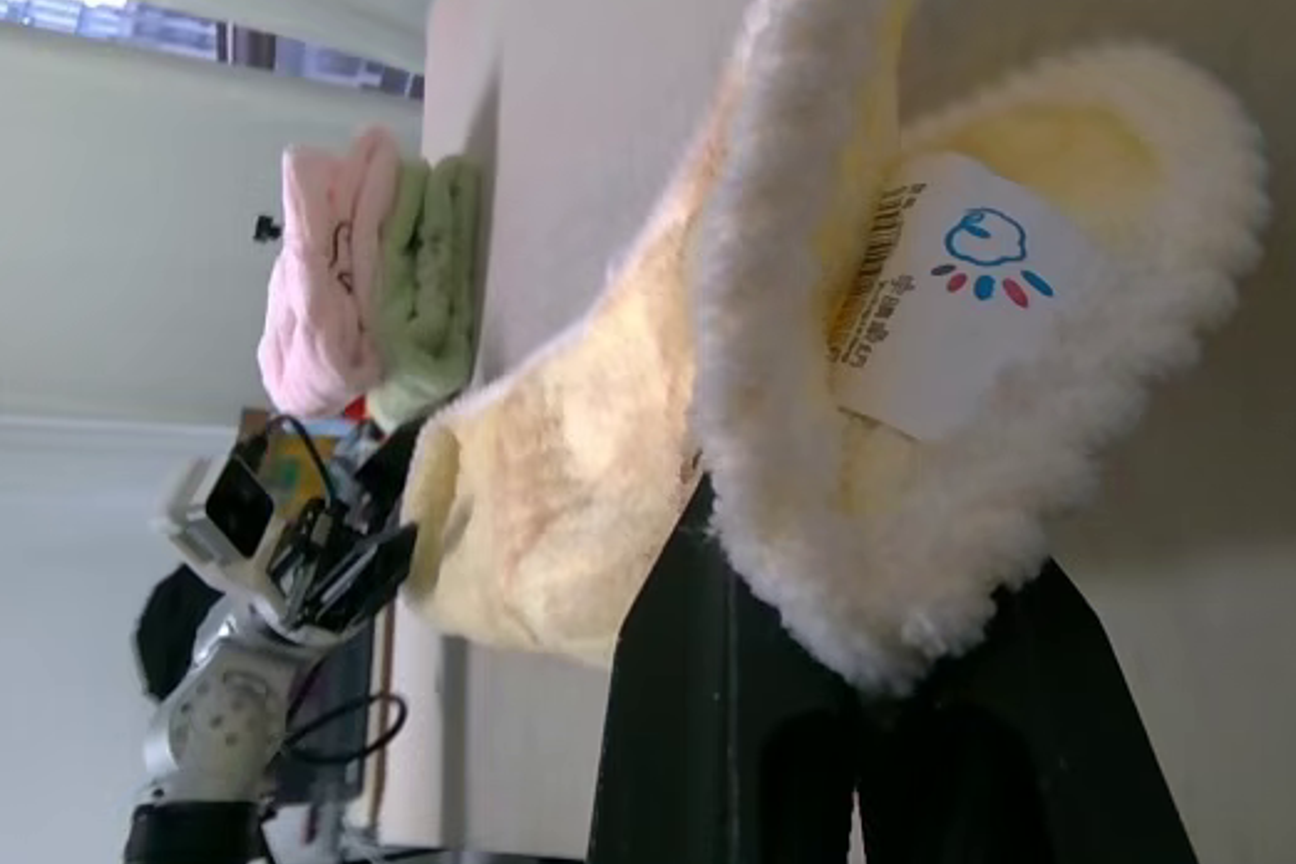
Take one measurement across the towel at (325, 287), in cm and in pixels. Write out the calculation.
Real size ≈ 14.8 cm
Edges: (313, 415), (339, 155)
Size in pixels = √((339 − 313)² + (415 − 155)²) = 261 px
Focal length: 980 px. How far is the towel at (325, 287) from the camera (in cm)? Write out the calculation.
Distance from the camera = focal length × real size ÷ size in pixels = 980 × 14.8 ÷ 261 = 55.6 cm
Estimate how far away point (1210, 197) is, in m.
0.092
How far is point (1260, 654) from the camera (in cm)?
10.7
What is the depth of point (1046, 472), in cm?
6.6
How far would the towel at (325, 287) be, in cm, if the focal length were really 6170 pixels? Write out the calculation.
Distance from the camera = focal length × real size ÷ size in pixels = 6170 × 14.8 ÷ 261 = 349.9 cm
